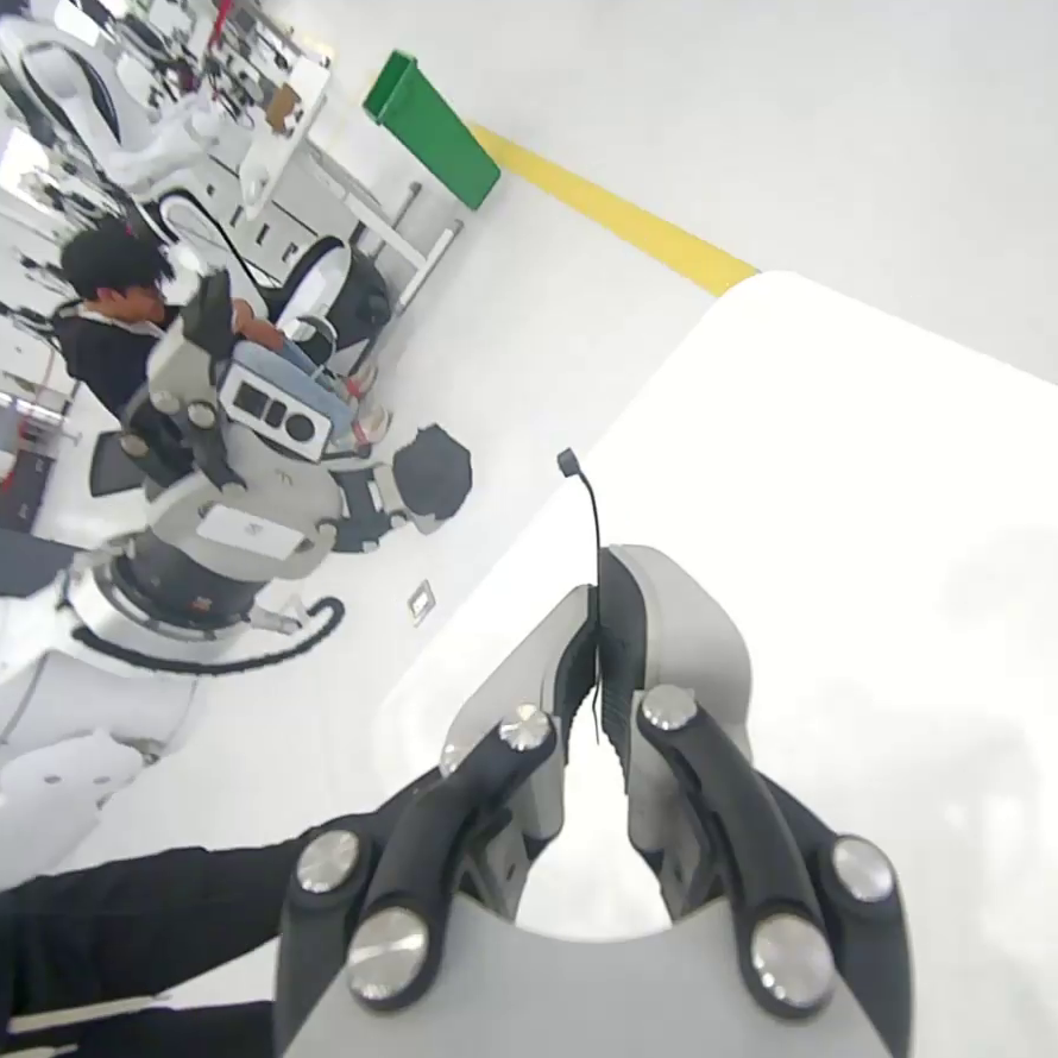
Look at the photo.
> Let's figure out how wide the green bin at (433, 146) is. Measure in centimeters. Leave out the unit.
22
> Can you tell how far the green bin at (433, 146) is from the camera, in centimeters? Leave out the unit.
205
